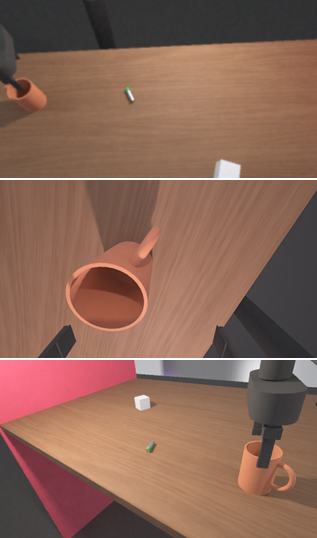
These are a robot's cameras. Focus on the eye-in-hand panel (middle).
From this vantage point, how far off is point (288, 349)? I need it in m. The camera is 0.340 metres from point (288, 349).
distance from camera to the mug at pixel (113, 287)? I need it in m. Approximately 0.178 metres.
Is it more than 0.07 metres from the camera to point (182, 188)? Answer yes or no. Yes
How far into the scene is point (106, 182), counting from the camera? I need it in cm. The camera is 15.8 centimetres from point (106, 182).
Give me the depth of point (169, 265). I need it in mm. Point (169, 265) sits about 197 millimetres away.
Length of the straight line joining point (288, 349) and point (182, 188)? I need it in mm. approx 475 millimetres
